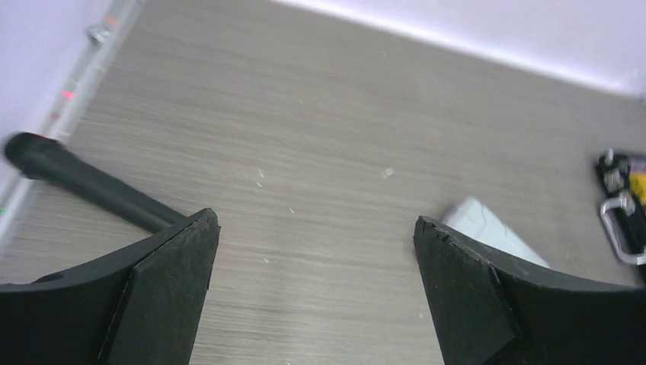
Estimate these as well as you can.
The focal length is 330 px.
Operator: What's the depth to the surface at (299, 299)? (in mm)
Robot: 384
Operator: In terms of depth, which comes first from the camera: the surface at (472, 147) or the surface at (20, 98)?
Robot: surface at (20, 98)
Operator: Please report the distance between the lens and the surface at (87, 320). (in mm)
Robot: 66
